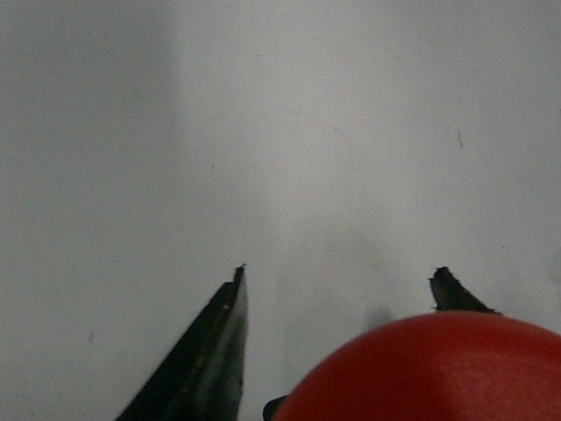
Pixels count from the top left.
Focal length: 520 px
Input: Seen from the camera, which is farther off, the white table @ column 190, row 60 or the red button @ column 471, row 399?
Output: the white table
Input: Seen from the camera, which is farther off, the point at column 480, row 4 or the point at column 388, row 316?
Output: the point at column 480, row 4
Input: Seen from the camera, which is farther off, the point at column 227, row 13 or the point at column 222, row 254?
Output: the point at column 227, row 13
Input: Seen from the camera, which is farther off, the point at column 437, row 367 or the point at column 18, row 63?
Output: the point at column 18, row 63
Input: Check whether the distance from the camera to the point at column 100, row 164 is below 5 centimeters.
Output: no
